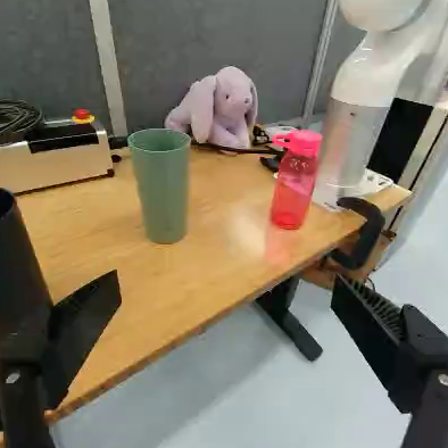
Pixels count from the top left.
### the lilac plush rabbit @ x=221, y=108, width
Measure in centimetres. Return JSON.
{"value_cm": 21.4}

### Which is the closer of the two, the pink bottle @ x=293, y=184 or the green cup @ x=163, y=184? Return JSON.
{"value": "green cup"}

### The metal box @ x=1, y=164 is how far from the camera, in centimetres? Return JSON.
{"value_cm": 47.6}

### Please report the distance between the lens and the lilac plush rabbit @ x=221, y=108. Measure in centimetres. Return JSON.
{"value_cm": 67.9}

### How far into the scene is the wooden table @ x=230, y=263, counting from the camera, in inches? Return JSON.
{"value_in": 16.6}

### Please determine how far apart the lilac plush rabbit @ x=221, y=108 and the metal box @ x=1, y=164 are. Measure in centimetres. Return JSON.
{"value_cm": 46.6}

